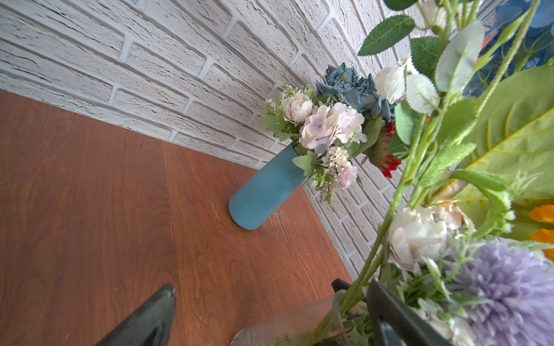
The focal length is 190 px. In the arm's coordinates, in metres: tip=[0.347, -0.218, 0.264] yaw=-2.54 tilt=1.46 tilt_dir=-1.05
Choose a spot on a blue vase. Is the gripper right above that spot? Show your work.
Blue vase: at (264, 186)
Spot straight below the gripper: below the image
Gap right in the image ≈ 0.082 m
Gap up in the image ≈ 0.289 m
Image right, in the arm's axes = (cos(yaw), sin(yaw)) = (cos(-2.54), sin(-2.54)) = (-0.824, -0.566)
Image up, in the arm's axes = (-sin(yaw), cos(yaw)) = (0.566, -0.824)
Move = gap right · image right + gap up · image up = 0.082 · (-0.824, -0.566) + 0.289 · (0.566, -0.824) = (0.096, -0.285) m
Target = tip + move = (0.347, -0.218) + (0.096, -0.285) = (0.443, -0.503) m
Length of the move = √(0.096² + (-0.285)²) = 0.301 m
Lined up (within 0.02 m)? 0.301 ≥ 0.02, so no
